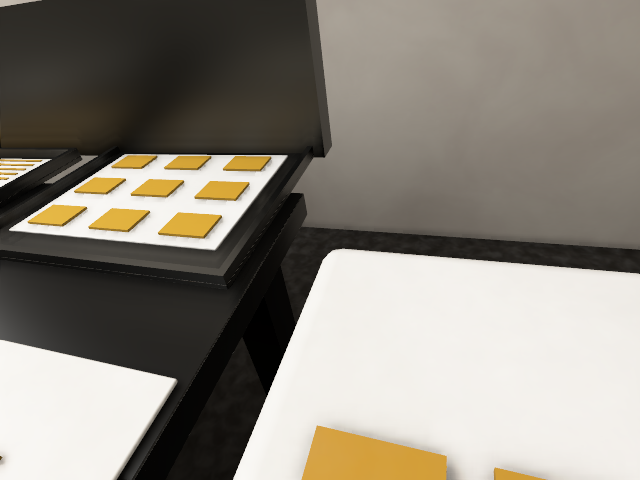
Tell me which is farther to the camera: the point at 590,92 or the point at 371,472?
the point at 590,92

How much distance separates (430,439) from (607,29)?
1.275 m

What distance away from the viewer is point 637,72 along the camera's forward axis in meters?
1.027

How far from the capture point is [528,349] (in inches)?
9.11

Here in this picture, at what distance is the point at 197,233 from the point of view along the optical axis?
46.1cm

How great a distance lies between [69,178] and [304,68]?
0.472m

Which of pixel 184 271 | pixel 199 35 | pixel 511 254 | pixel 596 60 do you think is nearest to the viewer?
pixel 184 271

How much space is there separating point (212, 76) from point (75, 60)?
0.276m

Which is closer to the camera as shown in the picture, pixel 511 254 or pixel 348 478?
pixel 348 478

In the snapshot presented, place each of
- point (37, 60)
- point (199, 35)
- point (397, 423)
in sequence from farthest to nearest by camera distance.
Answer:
point (37, 60) > point (199, 35) > point (397, 423)

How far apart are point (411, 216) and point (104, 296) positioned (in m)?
1.297

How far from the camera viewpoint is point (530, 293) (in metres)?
0.267

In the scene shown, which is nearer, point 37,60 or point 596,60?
point 37,60

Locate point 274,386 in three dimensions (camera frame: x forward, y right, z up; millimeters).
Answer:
(240, -30, -98)

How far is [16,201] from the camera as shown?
0.652 meters

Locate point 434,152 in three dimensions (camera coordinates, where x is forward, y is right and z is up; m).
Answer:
(1.334, 0.424, 0.324)

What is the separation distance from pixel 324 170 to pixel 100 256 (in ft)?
3.775

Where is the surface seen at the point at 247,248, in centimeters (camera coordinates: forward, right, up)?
(43.2, -8.7, -1.0)

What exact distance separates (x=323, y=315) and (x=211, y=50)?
1.637ft

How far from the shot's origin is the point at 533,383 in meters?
0.214

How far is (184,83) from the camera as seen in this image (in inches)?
24.50

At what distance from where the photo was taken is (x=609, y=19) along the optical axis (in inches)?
38.35

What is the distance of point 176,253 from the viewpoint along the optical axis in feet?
1.479
